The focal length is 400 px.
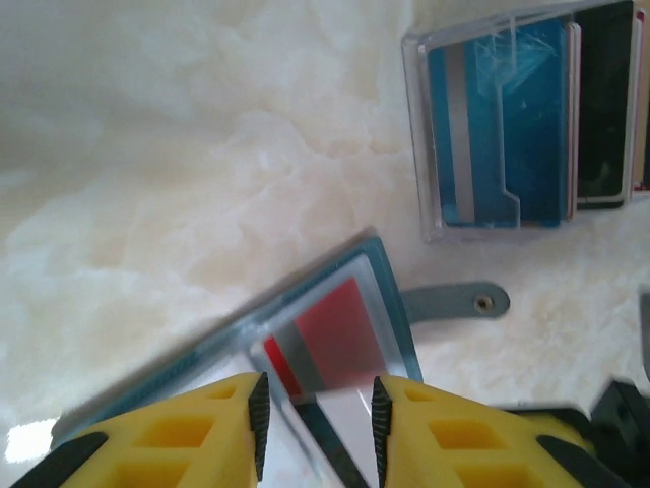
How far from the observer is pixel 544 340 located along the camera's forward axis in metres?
0.314

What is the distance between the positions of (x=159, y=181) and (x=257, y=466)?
104 mm

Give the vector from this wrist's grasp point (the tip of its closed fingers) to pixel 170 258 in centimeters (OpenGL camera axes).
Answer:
(-5.7, 3.0, -5.8)

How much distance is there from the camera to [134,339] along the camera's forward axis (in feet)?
0.492

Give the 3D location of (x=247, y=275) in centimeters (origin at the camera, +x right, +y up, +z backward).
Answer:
(-3.0, -1.2, -16.9)

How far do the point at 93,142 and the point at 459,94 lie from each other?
6.19 inches

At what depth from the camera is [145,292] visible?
0.149 metres

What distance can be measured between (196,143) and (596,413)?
0.204 metres

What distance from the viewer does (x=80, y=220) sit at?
134 millimetres

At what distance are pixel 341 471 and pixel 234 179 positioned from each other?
15.9cm

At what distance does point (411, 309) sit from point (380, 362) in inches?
1.39

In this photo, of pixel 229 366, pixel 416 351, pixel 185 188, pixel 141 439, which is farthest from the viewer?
pixel 416 351

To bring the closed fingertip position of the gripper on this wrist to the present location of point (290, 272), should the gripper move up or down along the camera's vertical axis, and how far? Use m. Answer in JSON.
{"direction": "up", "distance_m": 0.023}

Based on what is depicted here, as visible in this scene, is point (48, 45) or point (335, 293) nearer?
point (48, 45)

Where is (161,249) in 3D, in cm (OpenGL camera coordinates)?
(-5.9, -0.1, -14.9)

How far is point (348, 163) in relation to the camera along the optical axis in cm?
18.6

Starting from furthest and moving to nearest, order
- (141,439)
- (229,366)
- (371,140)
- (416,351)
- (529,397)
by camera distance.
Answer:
(529,397), (416,351), (371,140), (229,366), (141,439)

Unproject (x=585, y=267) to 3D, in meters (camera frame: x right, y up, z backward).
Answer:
(0.222, -0.017, -0.329)

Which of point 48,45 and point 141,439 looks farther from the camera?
point 48,45

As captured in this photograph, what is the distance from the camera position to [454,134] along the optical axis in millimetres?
196

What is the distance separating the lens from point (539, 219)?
19.0cm

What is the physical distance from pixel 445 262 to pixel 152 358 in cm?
16.4

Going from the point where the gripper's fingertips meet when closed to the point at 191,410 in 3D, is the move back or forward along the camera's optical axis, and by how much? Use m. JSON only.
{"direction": "back", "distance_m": 0.023}

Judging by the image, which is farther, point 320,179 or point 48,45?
point 320,179

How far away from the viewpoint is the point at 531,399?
322 mm

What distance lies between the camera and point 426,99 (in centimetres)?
20.0

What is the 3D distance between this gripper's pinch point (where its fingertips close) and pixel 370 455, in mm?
150
